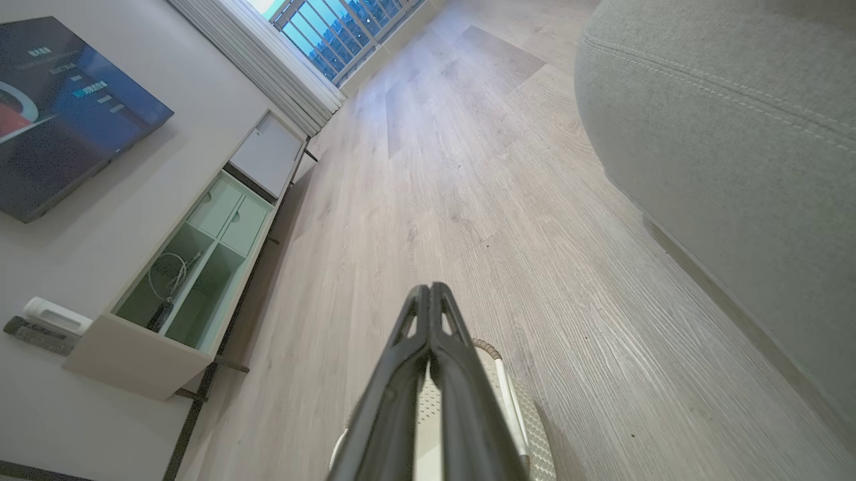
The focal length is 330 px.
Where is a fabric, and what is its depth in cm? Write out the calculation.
Position in the image: (259, 51)
Edges: (239, 69), (276, 30)
Size in the image = √((276 − 239)² + (69 − 30)²) = 54 px
Physical size ≈ 51.7 cm
Distance = focal length × physical size / size in the image = 330 × 51.7 / 54 = 315.9 cm
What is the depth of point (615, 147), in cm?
38.3
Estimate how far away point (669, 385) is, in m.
0.428
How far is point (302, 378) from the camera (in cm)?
102.4
